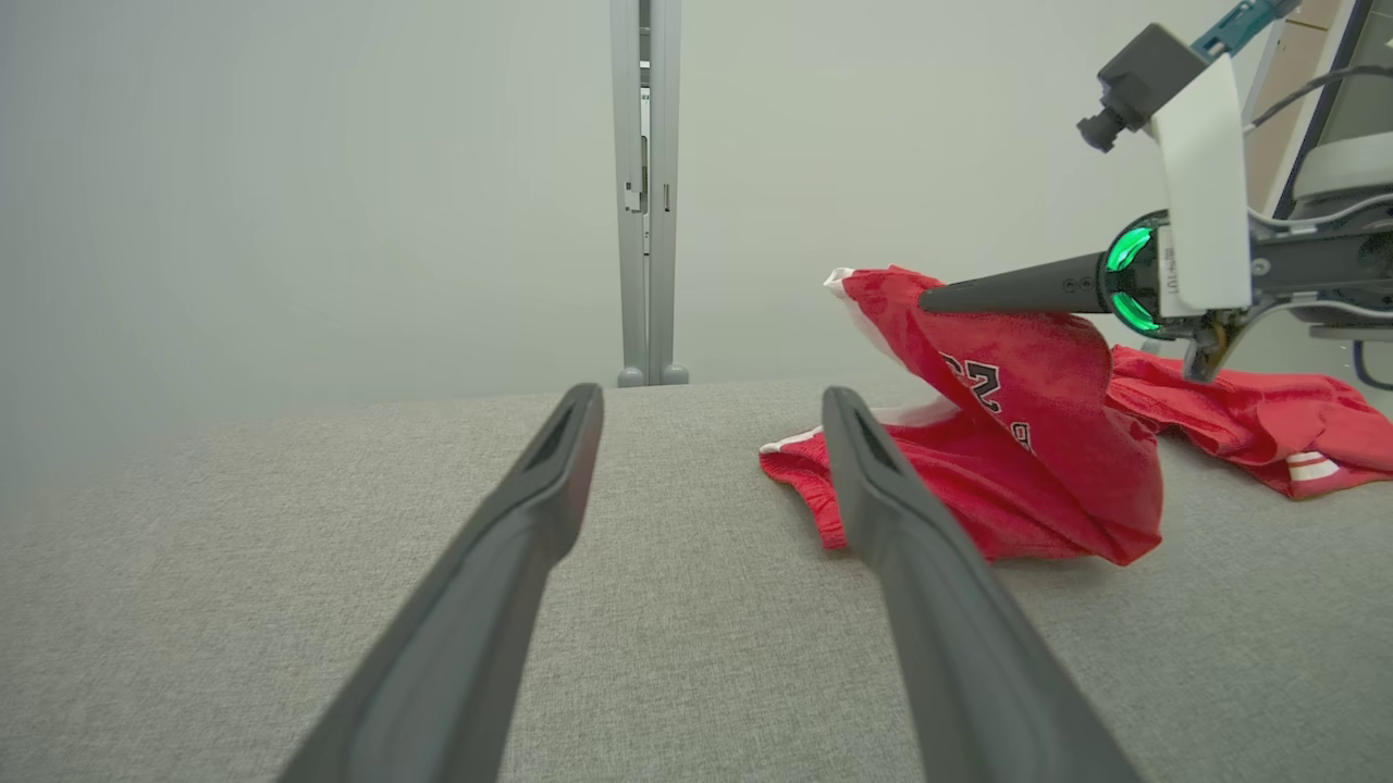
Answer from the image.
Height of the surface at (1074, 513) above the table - 1.5 inches
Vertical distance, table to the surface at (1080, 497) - 1.9 inches
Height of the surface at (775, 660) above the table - 0.0 inches
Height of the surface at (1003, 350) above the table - 4.3 inches
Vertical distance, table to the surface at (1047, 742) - 6.2 inches
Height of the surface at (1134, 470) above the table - 2.7 inches
